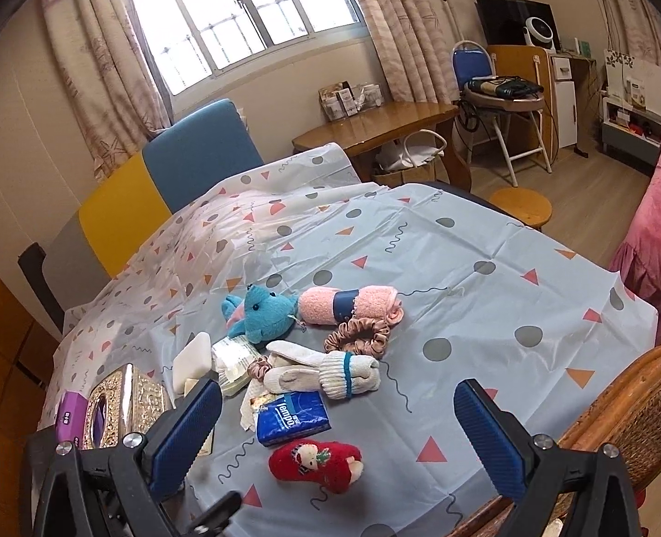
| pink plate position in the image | pink plate not found |
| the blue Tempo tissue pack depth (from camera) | 0.244 meters |
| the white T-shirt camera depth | white T-shirt not found |
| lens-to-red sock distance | 0.194 meters |
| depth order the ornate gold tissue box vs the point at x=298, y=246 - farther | the point at x=298, y=246 |
